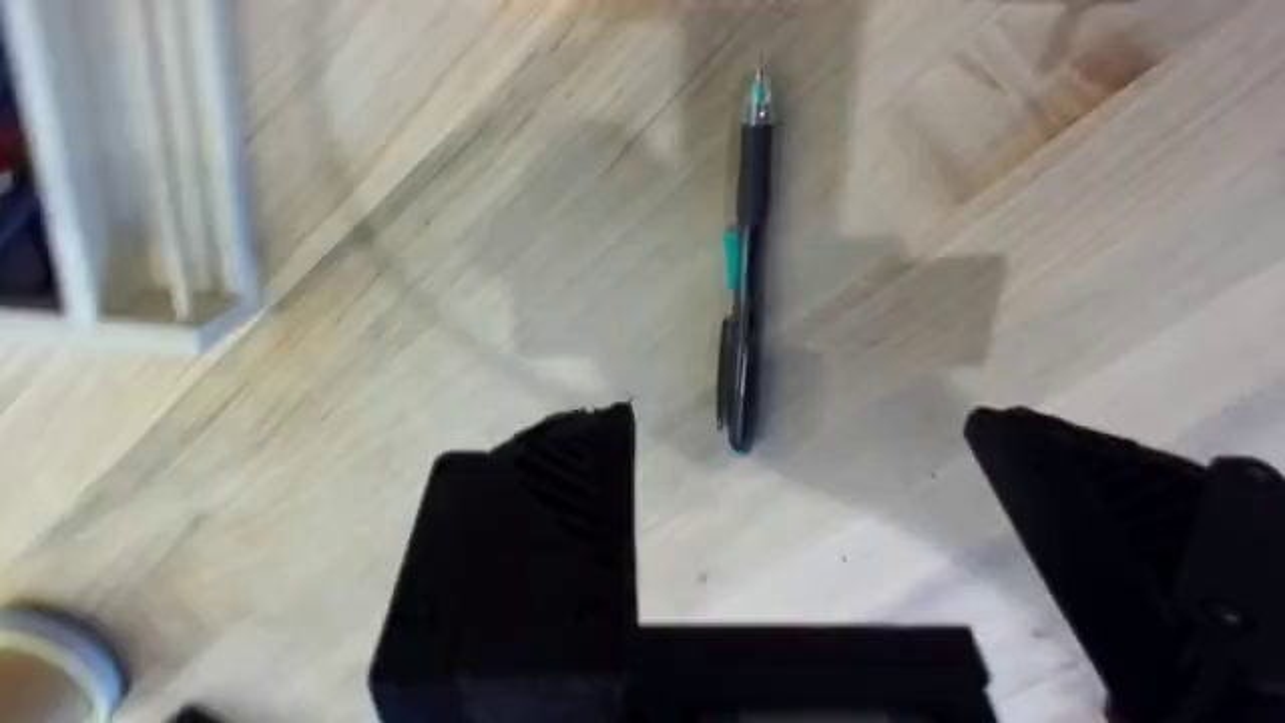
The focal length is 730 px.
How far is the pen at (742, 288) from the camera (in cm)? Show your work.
Real size ≈ 14.0 cm
Edge pixels: (734, 448), (755, 73)
Size in pixels = √((755 − 734)² + (448 − 73)²) = 376 px
Depth = focal length × real size ÷ size in pixels = 730 × 14.0 ÷ 376 = 27.2 cm
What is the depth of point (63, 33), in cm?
22.3
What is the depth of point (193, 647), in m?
0.37
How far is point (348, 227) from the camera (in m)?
0.28
